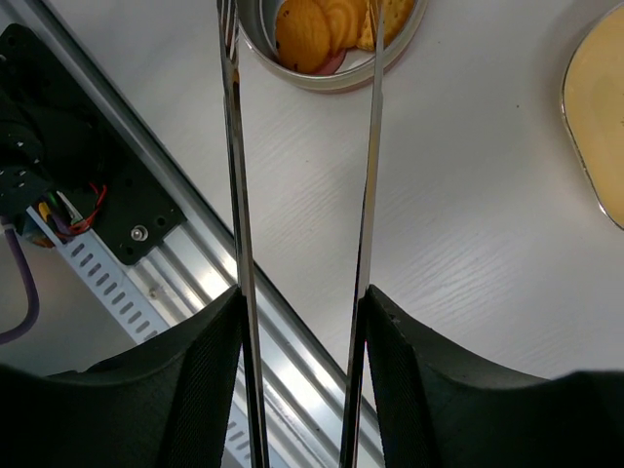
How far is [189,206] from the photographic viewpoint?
30.6 cm

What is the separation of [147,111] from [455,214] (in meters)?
0.25

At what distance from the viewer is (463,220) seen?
27.3cm

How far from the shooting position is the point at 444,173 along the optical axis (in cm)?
26.8

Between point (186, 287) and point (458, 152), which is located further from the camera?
point (186, 287)

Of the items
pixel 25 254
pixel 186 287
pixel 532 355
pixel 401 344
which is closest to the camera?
pixel 401 344

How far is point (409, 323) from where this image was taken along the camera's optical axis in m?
0.10

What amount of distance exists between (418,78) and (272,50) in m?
0.10

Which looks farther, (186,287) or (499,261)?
(186,287)

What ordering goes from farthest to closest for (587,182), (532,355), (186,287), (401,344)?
(186,287) > (532,355) > (587,182) > (401,344)

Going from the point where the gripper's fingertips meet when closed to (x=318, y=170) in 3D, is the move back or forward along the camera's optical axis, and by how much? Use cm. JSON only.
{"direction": "forward", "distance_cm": 13.5}

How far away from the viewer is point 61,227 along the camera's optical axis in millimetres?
325

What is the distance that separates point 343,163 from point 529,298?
0.17 m

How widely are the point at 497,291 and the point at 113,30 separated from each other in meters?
0.35

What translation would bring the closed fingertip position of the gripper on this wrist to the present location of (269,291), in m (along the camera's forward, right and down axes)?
(0.166, -0.031, 0.024)

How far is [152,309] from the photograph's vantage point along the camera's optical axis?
0.33 m

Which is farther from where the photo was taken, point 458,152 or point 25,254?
point 25,254

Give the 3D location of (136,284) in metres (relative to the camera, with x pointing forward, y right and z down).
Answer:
(0.330, -0.152, 0.041)

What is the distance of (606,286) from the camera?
0.868 ft

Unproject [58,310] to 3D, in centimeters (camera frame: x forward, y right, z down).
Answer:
(35.7, -24.0, 6.9)

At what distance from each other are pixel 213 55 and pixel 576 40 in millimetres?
242

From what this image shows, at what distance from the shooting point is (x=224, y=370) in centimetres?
10.4

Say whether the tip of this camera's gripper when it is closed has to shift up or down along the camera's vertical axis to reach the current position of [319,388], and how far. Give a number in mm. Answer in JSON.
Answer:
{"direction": "down", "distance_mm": 108}

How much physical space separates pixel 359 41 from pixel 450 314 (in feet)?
0.66

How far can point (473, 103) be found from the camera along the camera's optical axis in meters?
0.26

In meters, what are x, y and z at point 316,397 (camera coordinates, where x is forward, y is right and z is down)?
(0.326, 0.004, 0.137)

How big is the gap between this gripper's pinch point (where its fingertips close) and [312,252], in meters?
0.15
